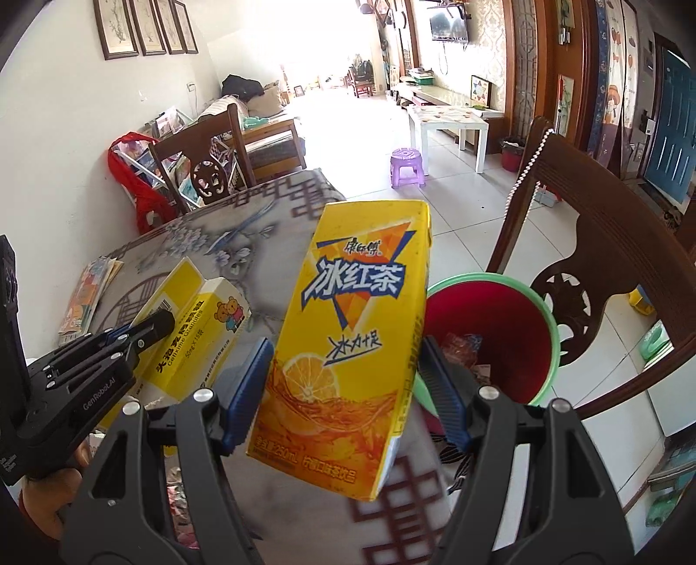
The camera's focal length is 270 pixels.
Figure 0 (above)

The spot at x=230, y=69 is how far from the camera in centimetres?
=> 249.8 cm.
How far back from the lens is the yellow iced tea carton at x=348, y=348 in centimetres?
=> 10.0 cm.
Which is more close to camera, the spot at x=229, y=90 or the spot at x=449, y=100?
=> The spot at x=449, y=100.
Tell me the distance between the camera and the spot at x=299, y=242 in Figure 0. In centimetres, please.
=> 48.7 cm.
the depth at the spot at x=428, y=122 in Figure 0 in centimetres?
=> 163.3 cm.
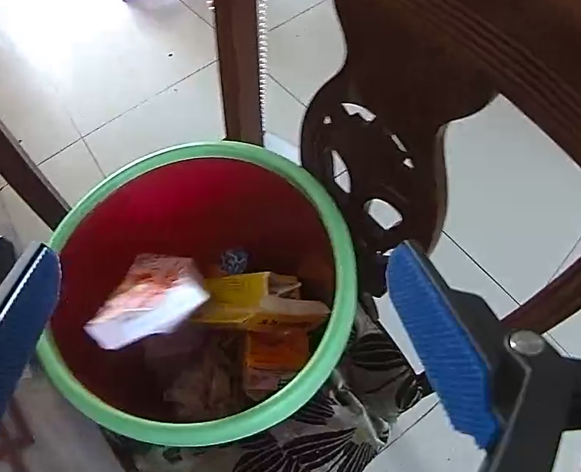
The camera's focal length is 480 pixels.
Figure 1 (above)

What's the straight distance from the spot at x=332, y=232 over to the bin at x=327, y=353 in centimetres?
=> 8.9 cm.
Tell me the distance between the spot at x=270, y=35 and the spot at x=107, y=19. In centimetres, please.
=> 67.3 cm.
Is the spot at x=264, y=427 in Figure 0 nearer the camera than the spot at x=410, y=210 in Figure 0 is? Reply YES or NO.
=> YES.
